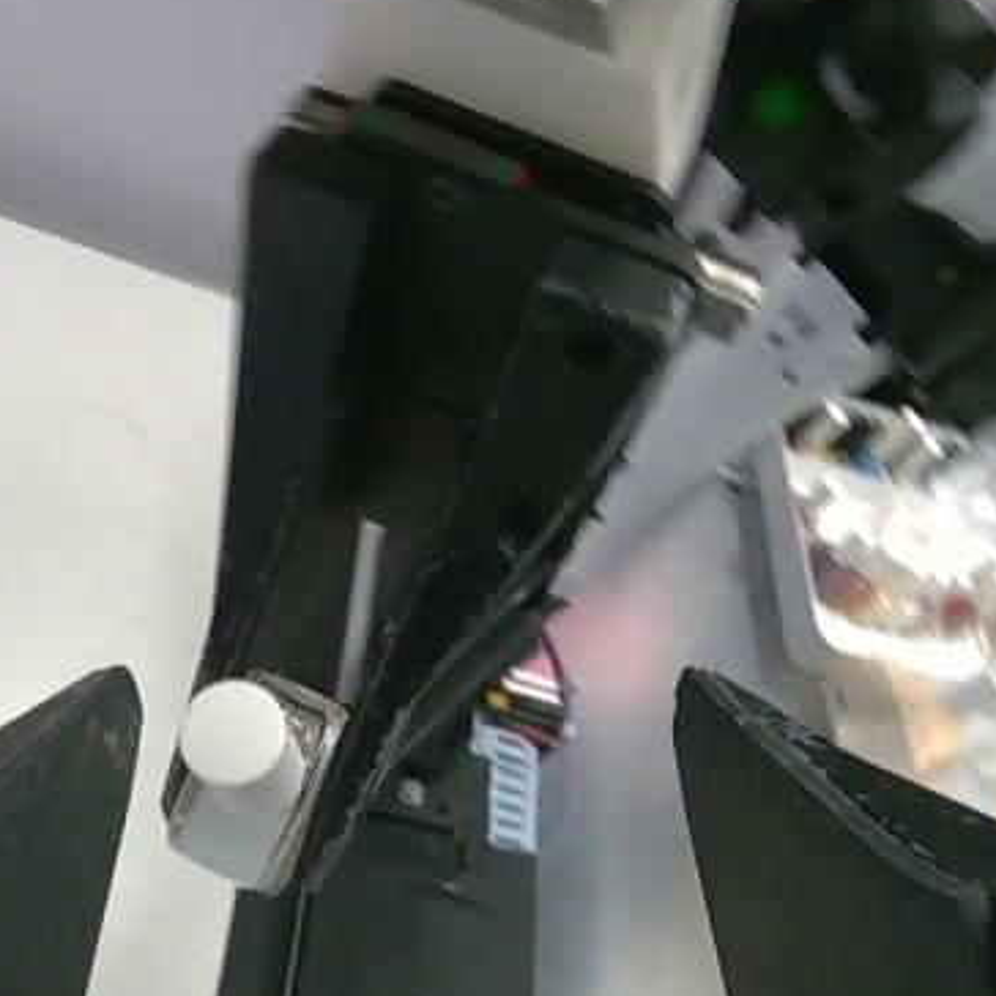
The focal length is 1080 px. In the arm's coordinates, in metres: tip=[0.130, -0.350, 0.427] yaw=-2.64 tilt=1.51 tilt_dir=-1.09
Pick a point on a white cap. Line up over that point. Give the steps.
White cap: at (236, 742)
Spot straight below the gripper: (313, 802)
Gap right in the picture: about -0.019 m
Gap up in the picture: about -0.003 m
Picture right, in the arm's axes = (cos(yaw), sin(yaw)) = (cos(-2.64), sin(-2.64)) = (-0.877, -0.481)
Picture up, in the arm's axes = (-sin(yaw), cos(yaw)) = (0.481, -0.877)
Move = gap right * picture right + gap up * picture up = -0.019 * (-0.877, -0.481) + (-0.003) * (0.481, -0.877) = (0.015, 0.012) m
Target = tip + move = (0.130, -0.350) + (0.015, 0.012) = (0.145, -0.338) m
Distance to move = sqrt(0.015^2 + 0.012^2) = 0.019 m
Lined up to begin with (within 0.02 m)? 0.019 < 0.02, so yes
